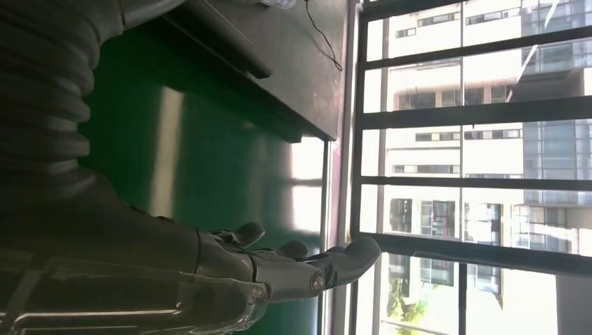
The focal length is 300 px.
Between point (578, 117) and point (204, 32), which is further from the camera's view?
point (578, 117)

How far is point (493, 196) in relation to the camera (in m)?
2.002

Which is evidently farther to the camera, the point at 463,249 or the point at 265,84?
the point at 463,249

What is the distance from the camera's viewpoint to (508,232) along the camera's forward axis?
6.386ft

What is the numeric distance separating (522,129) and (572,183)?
0.425 metres

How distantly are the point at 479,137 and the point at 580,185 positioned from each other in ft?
2.025

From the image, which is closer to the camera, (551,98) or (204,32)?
(204,32)

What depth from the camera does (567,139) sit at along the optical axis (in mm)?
1852

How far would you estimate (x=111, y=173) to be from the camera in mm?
290

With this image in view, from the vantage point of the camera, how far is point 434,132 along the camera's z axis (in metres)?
2.180

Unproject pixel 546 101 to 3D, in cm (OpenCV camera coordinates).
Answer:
(160.1, -44.7, 189.6)

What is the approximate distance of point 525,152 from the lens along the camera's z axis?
194.3cm

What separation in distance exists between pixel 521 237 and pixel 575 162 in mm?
555

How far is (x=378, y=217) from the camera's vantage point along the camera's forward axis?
2331 millimetres

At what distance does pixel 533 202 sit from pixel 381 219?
3.188ft

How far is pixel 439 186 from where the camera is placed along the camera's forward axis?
2.155 m

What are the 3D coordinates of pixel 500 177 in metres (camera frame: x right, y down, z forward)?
(1.376, 0.040, 1.992)

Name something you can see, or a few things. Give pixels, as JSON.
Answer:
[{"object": "windows", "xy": [475, 139]}]
